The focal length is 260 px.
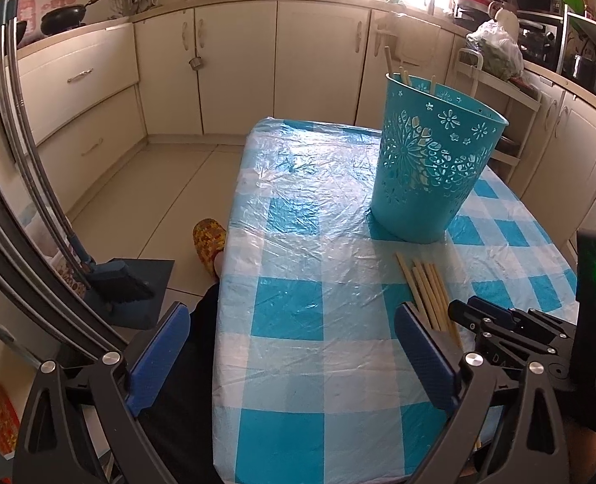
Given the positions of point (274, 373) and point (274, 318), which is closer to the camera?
point (274, 373)

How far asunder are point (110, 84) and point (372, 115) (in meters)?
1.190

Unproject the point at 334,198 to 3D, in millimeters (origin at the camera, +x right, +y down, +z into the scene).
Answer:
(44, -52, 308)

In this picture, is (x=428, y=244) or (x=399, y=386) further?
(x=428, y=244)

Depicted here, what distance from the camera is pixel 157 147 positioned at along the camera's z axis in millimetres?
1213

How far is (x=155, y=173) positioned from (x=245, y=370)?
1.153 metres

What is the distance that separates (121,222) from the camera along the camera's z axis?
0.827 meters

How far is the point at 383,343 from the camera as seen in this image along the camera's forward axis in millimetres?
186

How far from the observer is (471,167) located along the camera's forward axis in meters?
0.185

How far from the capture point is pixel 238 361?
16.7 centimetres

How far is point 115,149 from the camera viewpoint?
0.963 metres

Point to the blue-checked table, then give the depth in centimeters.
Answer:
(292,211), 28.5 centimeters

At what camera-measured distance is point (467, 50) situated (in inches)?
23.56

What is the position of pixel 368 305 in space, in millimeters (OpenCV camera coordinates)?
(60, 54, 210)

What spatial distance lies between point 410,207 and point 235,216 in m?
0.182

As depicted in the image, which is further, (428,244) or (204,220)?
(204,220)

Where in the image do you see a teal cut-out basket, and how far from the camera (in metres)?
[430, 177], 0.203 metres

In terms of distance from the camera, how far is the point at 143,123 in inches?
43.76

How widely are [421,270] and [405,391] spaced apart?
12.4cm
